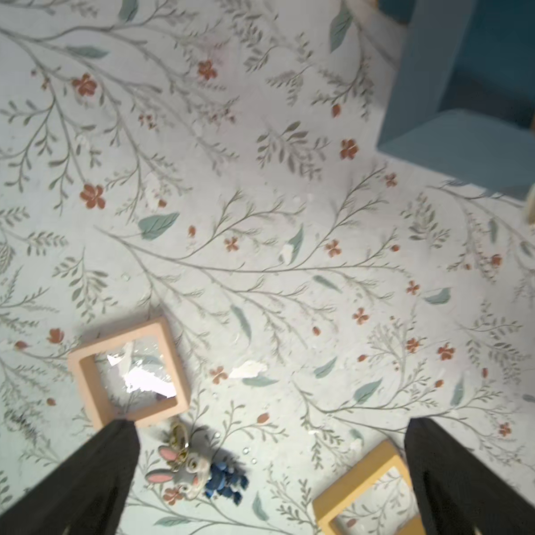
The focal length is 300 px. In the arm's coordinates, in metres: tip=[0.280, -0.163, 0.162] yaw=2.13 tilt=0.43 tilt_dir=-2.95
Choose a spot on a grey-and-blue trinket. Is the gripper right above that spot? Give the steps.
Grey-and-blue trinket: at (196, 467)
Spot straight below the gripper: (249, 315)
Error right in the image ≈ -0.043 m
Error up in the image ≈ -0.102 m
Image right, in the arm's axes = (cos(yaw), sin(yaw)) = (cos(2.13), sin(2.13)) = (-0.531, 0.848)
Image up, in the arm's axes = (-sin(yaw), cos(yaw)) = (-0.848, -0.531)
Move = error right · image right + error up · image up = -0.043 · (-0.531, 0.848) + (-0.102) · (-0.848, -0.531) = (0.109, 0.018) m
Goal = tip + move = (0.280, -0.163) + (0.109, 0.018) = (0.389, -0.145) m
Distance to move = √(0.109² + 0.018²) = 0.110 m
Lined up (within 0.02 m)? 0.110 ≥ 0.02, so no
